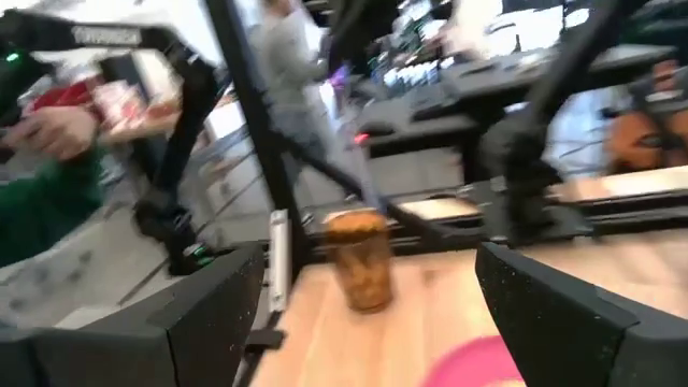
how far to strafe and how far to raise or lower to aim at the pink bowl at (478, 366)
Report lengths in centimeters. Round it. Answer in a sentence.
Answer: Translate 12 centimeters to the right and 21 centimeters down.
How far ahead of the fingertips is the pink bowl, measured along the gripper's pointing direction (centimeters)? Round it. Tell me briefly.
Answer: 15 centimeters in the pointing direction.
